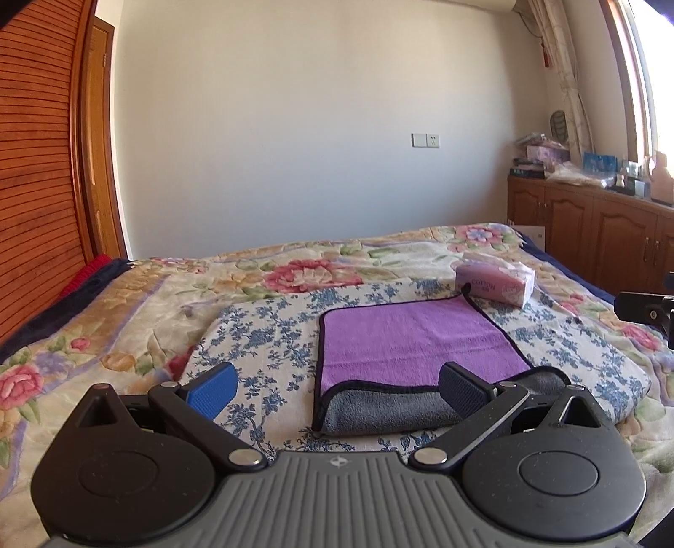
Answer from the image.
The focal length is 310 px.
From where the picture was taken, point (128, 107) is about 138 cm away.
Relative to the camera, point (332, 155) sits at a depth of 167 cm.
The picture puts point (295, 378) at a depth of 40 cm.
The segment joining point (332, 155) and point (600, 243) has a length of 149 cm.
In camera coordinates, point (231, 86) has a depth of 144 cm.
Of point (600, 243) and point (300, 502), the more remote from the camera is point (600, 243).
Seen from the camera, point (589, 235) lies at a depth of 113 cm.
